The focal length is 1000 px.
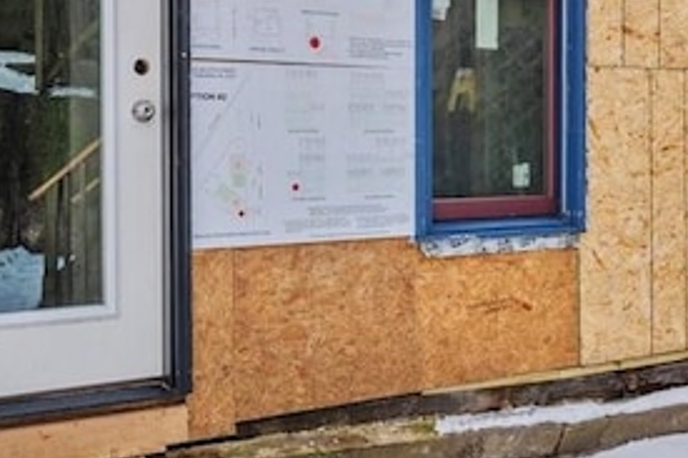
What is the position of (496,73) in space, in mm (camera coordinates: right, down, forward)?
(565, -577, 3694)

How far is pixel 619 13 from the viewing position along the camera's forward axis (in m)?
3.83

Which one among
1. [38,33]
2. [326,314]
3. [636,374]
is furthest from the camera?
[636,374]

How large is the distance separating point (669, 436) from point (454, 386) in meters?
0.99

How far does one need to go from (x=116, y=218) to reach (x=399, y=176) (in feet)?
3.24

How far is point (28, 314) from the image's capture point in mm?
2744

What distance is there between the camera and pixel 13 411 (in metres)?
2.67

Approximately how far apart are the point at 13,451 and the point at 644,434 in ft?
7.70

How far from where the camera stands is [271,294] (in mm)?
3108

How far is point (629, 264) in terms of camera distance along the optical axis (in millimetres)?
3937

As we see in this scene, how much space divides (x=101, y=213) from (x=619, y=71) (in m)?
2.10

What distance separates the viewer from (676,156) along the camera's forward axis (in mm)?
4062

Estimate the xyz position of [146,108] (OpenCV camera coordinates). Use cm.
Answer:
(-57, -34, 283)

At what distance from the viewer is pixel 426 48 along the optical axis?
3391 millimetres

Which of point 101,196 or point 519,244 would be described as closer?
point 101,196

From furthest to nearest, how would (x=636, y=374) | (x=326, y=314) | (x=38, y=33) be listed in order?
(x=636, y=374), (x=326, y=314), (x=38, y=33)

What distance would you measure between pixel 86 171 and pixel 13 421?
0.70 m

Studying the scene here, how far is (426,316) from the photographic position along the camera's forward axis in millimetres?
3442

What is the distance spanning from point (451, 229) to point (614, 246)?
0.76 meters

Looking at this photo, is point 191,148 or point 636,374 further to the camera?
point 636,374

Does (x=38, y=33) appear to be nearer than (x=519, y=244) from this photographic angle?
Yes

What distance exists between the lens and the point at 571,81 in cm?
374

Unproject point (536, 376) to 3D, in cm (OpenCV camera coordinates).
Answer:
(69, 53, 373)
